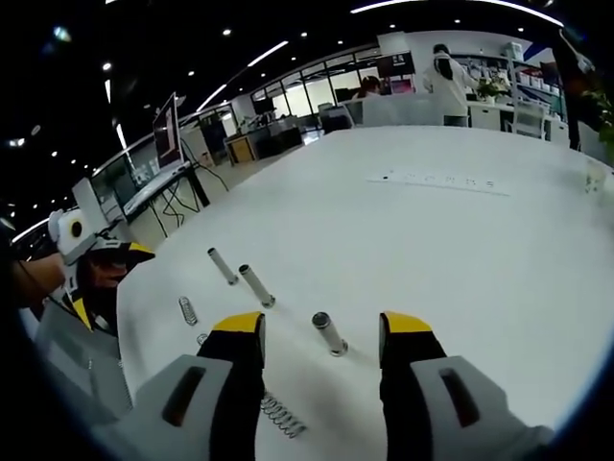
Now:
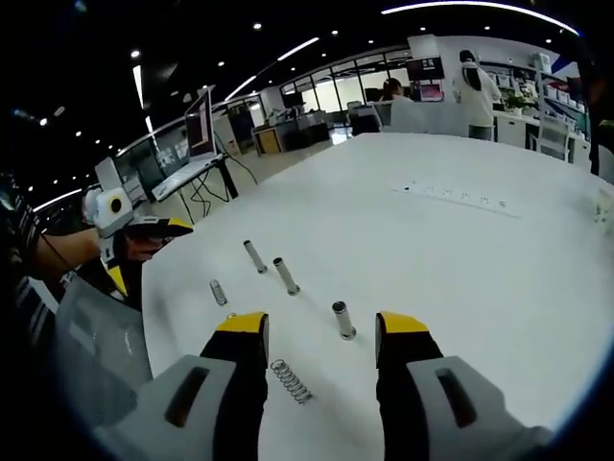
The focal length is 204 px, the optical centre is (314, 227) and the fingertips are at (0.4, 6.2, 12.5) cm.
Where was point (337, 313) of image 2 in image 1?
[319, 328]
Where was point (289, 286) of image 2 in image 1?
[262, 297]
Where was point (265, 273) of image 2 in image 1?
[236, 284]
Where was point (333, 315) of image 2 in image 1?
[315, 330]
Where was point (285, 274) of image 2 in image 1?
[255, 283]
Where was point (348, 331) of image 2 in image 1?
[338, 346]
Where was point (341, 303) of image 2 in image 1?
[323, 315]
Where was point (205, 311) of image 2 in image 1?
[176, 333]
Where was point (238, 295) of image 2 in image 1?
[210, 312]
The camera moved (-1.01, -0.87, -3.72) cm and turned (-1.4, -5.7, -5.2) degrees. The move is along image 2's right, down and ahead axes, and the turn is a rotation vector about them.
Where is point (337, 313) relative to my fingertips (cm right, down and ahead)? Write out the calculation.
Same point in image 1: (319, 328)
Lens distortion: too large to triangulate
Estimated depth ~ 16.1 cm
Right of the camera ~ 1.9 cm
Down from the camera ~ 7.3 cm
From the fingertips = (right, down, depth) - fingertips = (1.9, 7.3, 16.1) - (0.4, 6.2, 12.5) = (1.5, 1.1, 3.6) cm
Would closing now pinch that exact spot? no
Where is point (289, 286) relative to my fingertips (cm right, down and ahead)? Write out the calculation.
Same point in image 1: (262, 297)
Lens distortion: too large to triangulate
Estimated depth ~ 25.1 cm
Right of the camera ~ -3.2 cm
Down from the camera ~ 7.6 cm
From the fingertips = (right, down, depth) - fingertips = (-3.2, 7.6, 25.1) - (0.4, 6.2, 12.5) = (-3.6, 1.4, 12.6) cm
Would closing now pinch that exact spot? no
